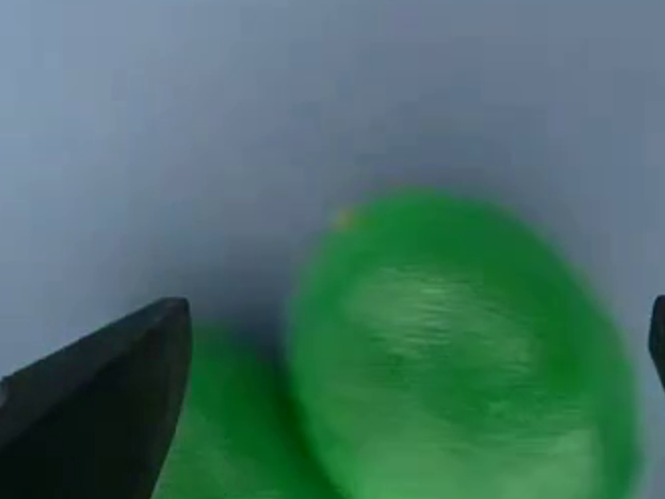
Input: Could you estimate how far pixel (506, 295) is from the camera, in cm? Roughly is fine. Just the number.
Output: 13
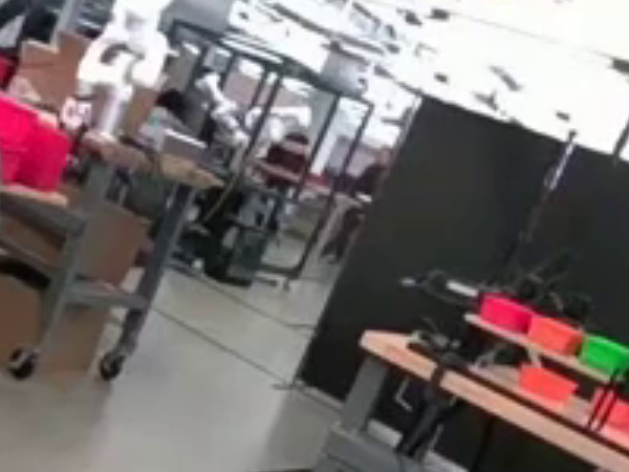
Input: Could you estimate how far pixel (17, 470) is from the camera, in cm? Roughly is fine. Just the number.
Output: 261
